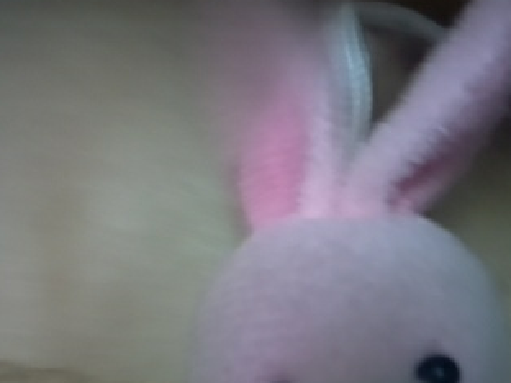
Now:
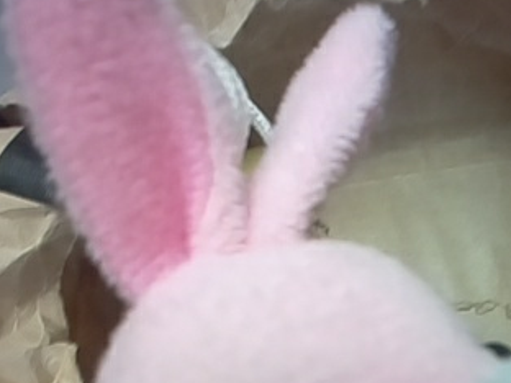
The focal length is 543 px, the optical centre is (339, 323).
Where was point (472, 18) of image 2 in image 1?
out of view
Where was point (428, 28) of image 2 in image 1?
out of view
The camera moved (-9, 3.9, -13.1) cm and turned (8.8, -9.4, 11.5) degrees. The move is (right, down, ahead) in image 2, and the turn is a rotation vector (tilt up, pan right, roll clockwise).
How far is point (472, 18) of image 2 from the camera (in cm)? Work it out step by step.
Match in image 1: out of view, so can't triangulate
Depth by eye ~ 18.1 cm
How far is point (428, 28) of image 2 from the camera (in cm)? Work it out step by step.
Match in image 1: out of view, so can't triangulate
Depth by eye ~ 19.3 cm
